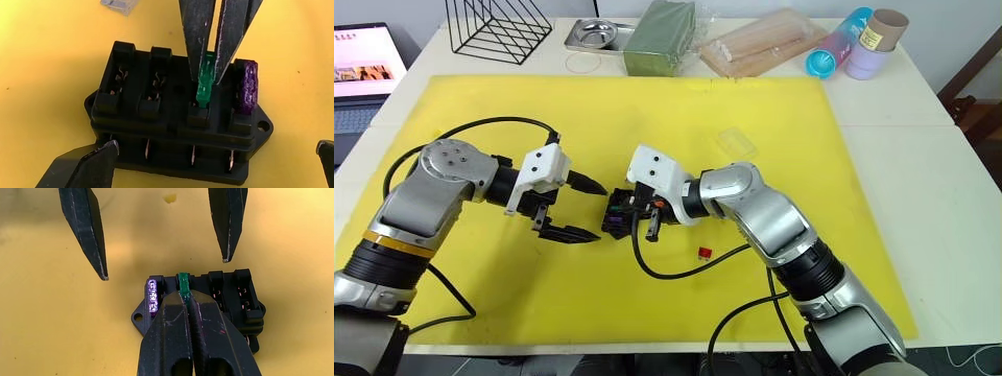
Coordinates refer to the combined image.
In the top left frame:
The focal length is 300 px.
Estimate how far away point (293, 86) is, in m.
0.151
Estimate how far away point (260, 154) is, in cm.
13.4
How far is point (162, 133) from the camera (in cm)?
11.4
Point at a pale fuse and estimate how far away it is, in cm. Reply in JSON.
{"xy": [122, 0], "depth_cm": 17.0}
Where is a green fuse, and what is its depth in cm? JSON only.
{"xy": [205, 85], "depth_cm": 10.9}
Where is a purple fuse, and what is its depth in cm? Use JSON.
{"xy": [247, 86], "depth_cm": 10.8}
